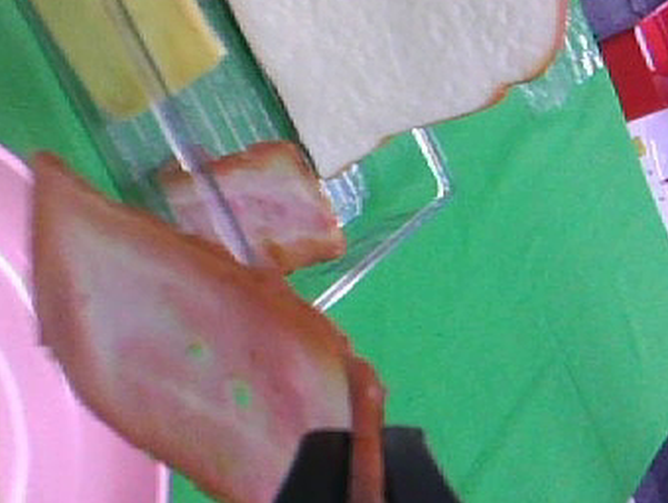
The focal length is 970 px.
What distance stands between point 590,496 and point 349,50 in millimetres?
300

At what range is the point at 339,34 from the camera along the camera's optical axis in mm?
397

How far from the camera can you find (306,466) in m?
0.105

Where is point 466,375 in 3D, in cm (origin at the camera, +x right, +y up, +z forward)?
(6.6, -6.2, 48.6)

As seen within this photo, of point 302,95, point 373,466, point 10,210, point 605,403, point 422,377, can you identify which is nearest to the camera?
point 373,466

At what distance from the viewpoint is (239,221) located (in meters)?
0.325

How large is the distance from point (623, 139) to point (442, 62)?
33.8 cm

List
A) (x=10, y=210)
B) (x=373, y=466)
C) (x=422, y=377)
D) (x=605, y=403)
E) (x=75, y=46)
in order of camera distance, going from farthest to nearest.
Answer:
1. (x=605, y=403)
2. (x=422, y=377)
3. (x=75, y=46)
4. (x=10, y=210)
5. (x=373, y=466)

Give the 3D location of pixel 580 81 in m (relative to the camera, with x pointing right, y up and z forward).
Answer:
(0.164, 0.113, 0.644)

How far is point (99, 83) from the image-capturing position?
34.4cm

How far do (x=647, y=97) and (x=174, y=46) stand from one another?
5.201 feet

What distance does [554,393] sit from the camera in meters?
0.544

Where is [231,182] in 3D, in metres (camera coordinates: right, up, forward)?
(-0.034, 0.023, 0.319)

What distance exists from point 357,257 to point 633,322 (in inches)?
12.44

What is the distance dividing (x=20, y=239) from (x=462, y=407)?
252mm

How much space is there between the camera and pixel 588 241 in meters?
0.611

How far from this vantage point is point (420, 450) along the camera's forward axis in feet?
0.360

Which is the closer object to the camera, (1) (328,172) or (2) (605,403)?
(1) (328,172)

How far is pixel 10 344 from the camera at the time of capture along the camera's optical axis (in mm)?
301

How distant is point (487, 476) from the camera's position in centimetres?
48.2

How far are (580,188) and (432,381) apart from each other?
21.4 cm

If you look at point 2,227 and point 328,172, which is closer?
point 2,227
